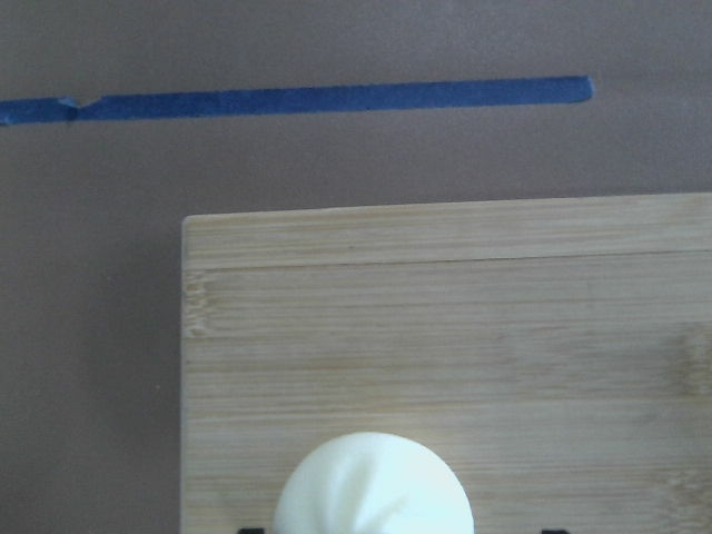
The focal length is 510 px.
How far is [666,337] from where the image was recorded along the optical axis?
16.5 centimetres

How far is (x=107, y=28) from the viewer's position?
0.202 meters

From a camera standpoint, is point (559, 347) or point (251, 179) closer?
point (559, 347)

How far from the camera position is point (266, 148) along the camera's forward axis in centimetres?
19.4

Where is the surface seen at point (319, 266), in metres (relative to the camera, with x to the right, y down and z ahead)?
(-0.013, 0.000, 0.173)

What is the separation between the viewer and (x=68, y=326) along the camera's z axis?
0.191m

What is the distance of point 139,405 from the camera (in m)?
0.187

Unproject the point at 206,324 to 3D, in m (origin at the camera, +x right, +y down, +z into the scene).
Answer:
(-0.051, 0.020, 0.172)

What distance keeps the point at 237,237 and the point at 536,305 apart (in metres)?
0.102

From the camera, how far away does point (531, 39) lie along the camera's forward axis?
19.4 cm

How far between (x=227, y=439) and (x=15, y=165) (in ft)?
0.441

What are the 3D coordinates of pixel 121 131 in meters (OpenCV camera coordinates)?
(-0.091, -0.051, 0.198)

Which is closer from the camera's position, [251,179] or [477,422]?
[477,422]

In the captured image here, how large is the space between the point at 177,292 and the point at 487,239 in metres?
0.113

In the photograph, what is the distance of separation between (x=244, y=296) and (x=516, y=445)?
0.331 ft

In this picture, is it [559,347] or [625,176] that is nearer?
[559,347]

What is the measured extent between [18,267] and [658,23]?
258 millimetres

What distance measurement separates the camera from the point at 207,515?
166 millimetres

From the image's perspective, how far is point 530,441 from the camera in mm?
164

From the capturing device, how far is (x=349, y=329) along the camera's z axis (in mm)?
170

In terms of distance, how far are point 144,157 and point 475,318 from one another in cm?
13.6
